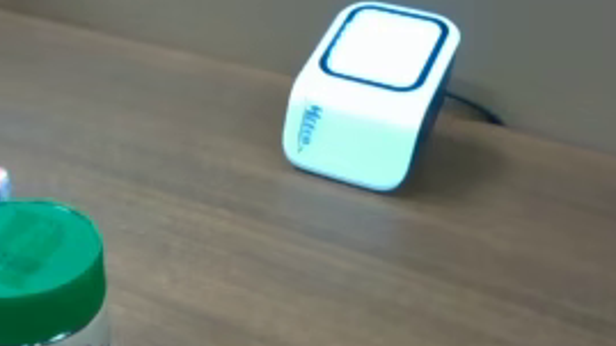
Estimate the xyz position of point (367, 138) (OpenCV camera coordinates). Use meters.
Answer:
(0.037, -0.021, 0.495)

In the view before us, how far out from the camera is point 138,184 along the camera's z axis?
1.583 feet

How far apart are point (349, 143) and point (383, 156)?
24 mm

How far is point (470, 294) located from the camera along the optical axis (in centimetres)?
42.1

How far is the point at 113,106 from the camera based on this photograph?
585 millimetres

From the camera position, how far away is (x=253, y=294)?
39.6cm

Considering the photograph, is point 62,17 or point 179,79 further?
point 62,17

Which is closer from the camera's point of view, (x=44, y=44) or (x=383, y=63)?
(x=383, y=63)

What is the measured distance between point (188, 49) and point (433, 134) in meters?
0.25

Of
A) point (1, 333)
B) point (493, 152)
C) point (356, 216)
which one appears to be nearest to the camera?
point (1, 333)

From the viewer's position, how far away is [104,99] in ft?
1.94

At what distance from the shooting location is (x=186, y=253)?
421mm

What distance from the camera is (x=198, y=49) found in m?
0.70

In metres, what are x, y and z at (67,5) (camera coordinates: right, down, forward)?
(-0.239, -0.165, 0.736)

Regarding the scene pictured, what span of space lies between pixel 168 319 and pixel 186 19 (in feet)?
1.29

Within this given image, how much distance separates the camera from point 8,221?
0.28 m

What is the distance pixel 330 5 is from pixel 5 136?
286 millimetres

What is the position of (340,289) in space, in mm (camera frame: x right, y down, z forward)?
(17, 65, 410)

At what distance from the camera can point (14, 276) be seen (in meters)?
0.25

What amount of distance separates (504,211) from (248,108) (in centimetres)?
21.8

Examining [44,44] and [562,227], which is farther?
[44,44]

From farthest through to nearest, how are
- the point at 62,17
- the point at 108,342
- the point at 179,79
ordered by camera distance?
1. the point at 62,17
2. the point at 179,79
3. the point at 108,342

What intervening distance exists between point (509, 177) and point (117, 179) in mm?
276
